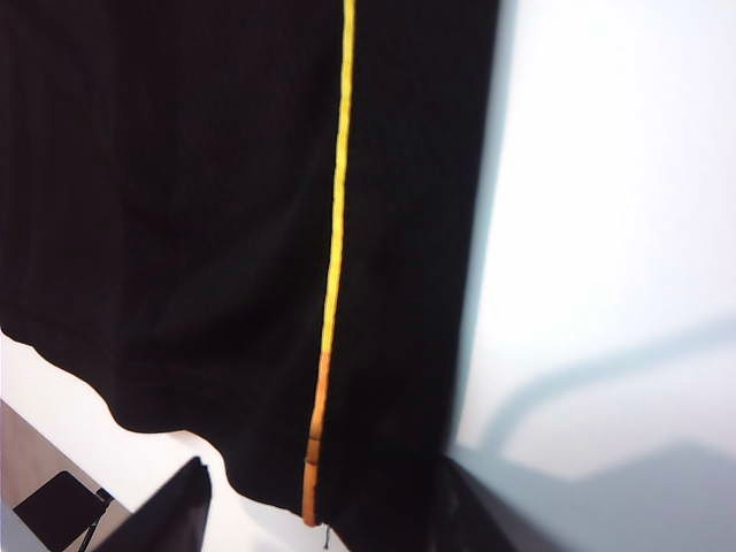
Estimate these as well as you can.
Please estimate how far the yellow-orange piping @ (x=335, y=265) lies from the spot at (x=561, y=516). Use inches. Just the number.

2.5

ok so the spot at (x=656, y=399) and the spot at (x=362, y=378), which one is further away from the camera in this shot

spot at (x=362, y=378)

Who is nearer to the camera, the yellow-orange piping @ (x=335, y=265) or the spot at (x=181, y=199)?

yellow-orange piping @ (x=335, y=265)

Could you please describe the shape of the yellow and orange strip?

Long, thin and nearly straight

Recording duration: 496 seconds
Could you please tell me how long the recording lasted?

496 seconds

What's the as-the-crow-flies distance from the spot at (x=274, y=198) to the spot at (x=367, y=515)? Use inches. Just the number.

2.9

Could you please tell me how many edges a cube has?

12 edges

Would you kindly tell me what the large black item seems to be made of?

It seems to be made of fabric.

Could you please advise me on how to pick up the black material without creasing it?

Lift it gently by its edges

